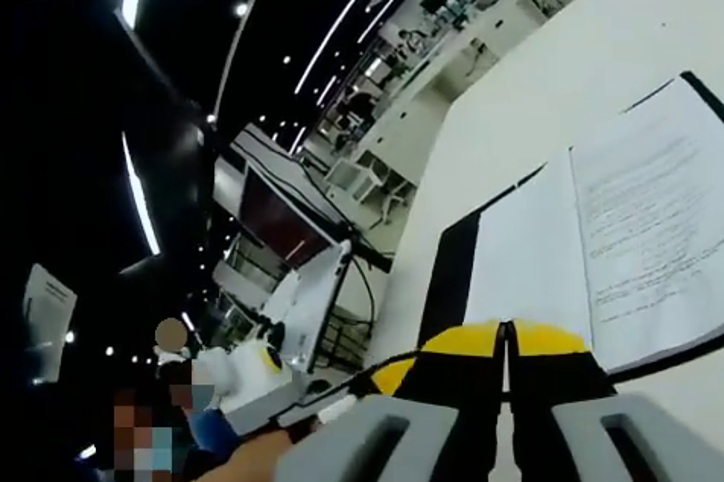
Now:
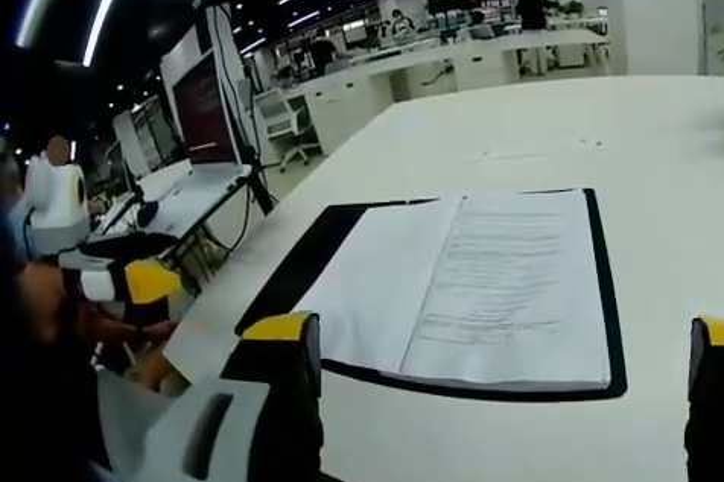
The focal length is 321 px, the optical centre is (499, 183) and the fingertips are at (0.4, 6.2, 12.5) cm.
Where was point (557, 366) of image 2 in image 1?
out of view
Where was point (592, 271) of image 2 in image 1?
out of view
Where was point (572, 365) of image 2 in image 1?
out of view
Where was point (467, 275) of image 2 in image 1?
[619, 228]
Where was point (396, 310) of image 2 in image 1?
[563, 303]
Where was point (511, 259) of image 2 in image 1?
[654, 185]
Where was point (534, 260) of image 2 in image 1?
[678, 175]
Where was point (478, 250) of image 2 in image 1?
[614, 194]
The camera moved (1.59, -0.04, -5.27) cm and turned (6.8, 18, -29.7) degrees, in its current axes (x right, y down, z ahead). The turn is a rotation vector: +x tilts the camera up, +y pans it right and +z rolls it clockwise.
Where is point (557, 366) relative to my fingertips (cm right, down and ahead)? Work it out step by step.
In image 1: out of view, so can't triangulate
Estimated depth ~ 23.5 cm
Right of the camera ~ 4.8 cm
Down from the camera ~ 15.3 cm
From the fingertips = (right, down, depth) - fingertips = (4.8, 15.3, 23.5) - (0.4, 6.2, 12.5) = (4.4, 9.1, 11.0) cm
Between the fingers? no
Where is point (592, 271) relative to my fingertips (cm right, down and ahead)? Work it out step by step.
In image 1: out of view, so can't triangulate
Estimated depth ~ 32.8 cm
Right of the camera ~ 10.0 cm
Down from the camera ~ 9.5 cm
From the fingertips = (right, down, depth) - fingertips = (10.0, 9.5, 32.8) - (0.4, 6.2, 12.5) = (9.6, 3.3, 20.3) cm
Between the fingers? no
